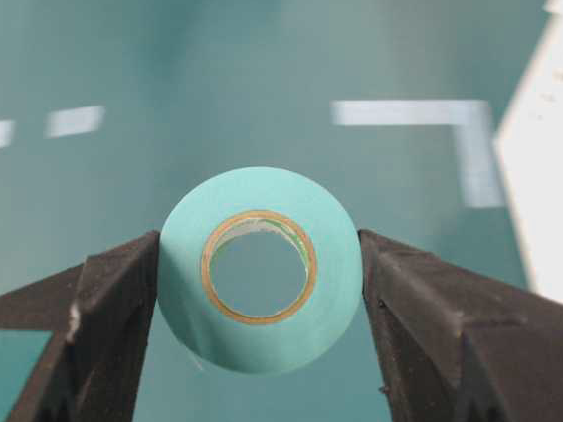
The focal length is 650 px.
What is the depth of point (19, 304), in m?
0.101
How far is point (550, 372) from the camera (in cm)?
7.9
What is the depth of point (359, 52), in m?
0.403
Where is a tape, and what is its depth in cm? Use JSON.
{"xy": [240, 203], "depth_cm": 16.6}
